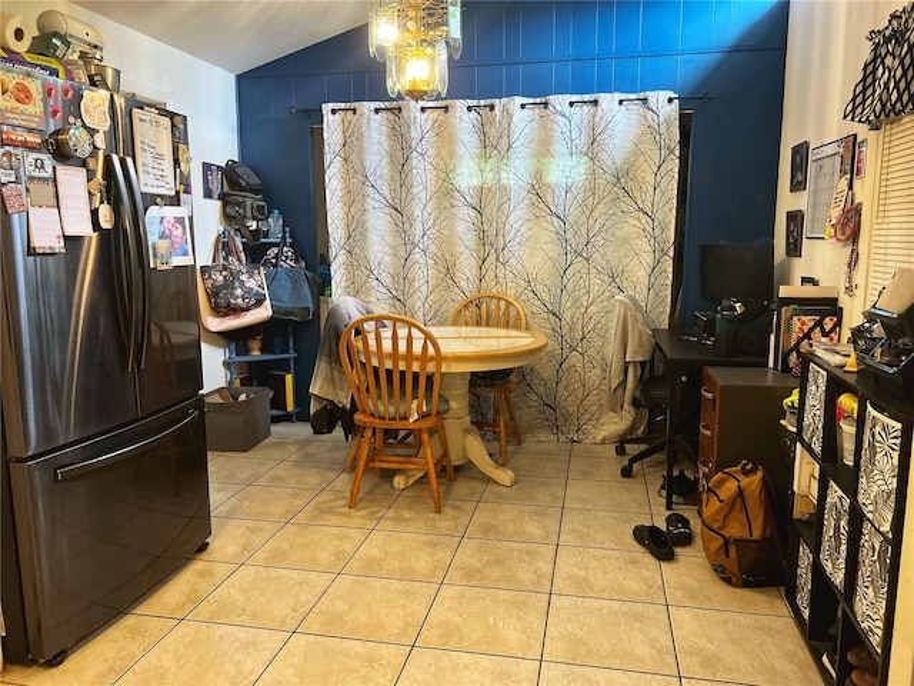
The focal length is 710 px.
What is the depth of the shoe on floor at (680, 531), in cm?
296.3
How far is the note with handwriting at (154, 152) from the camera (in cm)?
245.3
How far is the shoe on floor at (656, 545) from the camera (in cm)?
287.1
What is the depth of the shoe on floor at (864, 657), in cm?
184.0
